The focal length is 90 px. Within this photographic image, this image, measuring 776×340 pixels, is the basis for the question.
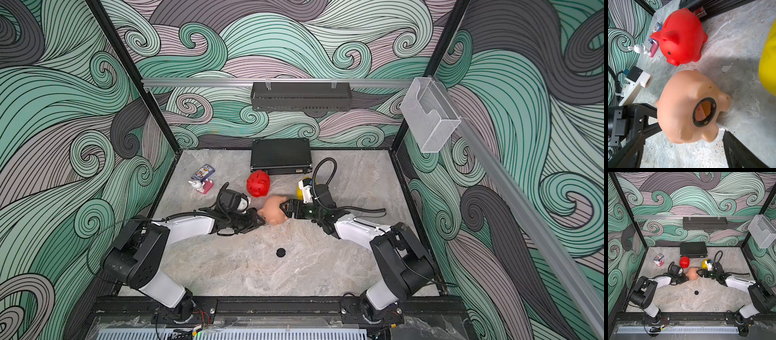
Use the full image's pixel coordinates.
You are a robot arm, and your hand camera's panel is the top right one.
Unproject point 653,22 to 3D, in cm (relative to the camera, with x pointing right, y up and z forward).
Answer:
(-24.1, 35.3, 55.4)

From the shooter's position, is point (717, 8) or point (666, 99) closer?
point (666, 99)

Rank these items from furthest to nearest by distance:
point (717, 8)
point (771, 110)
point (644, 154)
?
point (644, 154) > point (717, 8) > point (771, 110)

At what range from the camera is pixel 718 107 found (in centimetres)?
14.5

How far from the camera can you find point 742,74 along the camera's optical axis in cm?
18.5

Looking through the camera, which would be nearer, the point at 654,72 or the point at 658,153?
the point at 658,153

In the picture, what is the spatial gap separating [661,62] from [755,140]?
1.136 feet

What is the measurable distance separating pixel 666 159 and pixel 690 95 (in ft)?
0.698

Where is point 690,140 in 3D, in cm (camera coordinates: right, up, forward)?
(-0.3, -6.9, 12.4)

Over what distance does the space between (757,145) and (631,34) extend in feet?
2.448

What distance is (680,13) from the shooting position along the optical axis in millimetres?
195

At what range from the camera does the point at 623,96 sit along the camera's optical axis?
0.616 ft

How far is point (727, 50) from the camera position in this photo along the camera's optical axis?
0.708ft

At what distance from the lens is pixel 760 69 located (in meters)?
0.117

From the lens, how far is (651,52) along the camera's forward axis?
42.9cm

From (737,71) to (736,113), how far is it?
0.237ft

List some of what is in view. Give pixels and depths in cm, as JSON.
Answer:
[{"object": "red piggy bank", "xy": [682, 36], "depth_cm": 19.2}]

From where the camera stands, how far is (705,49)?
25.0cm
